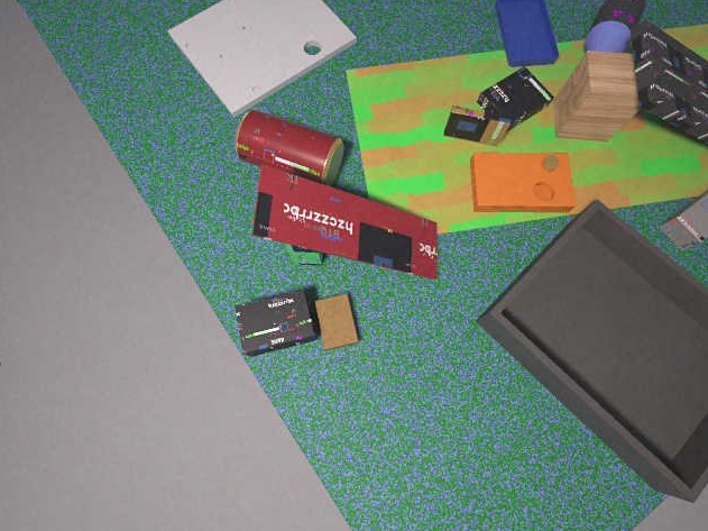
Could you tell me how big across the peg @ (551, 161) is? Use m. 0.019
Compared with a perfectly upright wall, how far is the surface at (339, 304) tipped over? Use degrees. 90
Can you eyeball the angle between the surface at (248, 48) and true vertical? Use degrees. 90
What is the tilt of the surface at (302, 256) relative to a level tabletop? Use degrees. 90
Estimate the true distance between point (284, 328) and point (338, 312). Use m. 0.066
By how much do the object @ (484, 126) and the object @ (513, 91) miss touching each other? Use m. 0.014
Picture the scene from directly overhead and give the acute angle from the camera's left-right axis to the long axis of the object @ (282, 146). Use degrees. 21
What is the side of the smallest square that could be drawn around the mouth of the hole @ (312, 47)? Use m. 0.026
